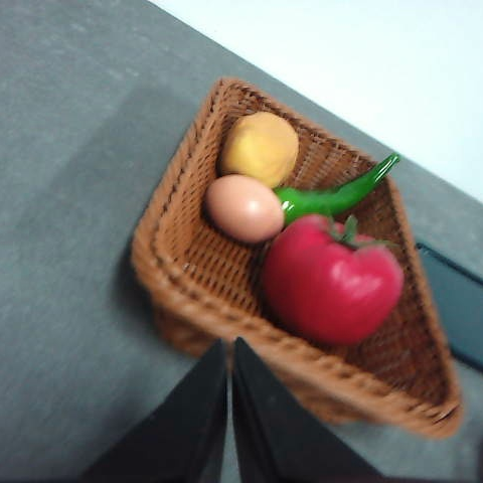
Query: I'm aiming for the glossy red tomato: left or right from here?
Result: Right.
Query: Is the yellow rounded fruit still farther away than 10 centimeters along the line the tool tip is pointing?
Result: Yep.
Query: Which is closer, the pale egg or the green pepper, to the gripper fingertips?
Result: The pale egg.
Query: Verify: TCP axis passes within 4 centimeters of the yellow rounded fruit.
Result: Yep.
Query: fingertips to the glossy red tomato, forward component along the approach axis only?
Result: 12.5 centimeters.
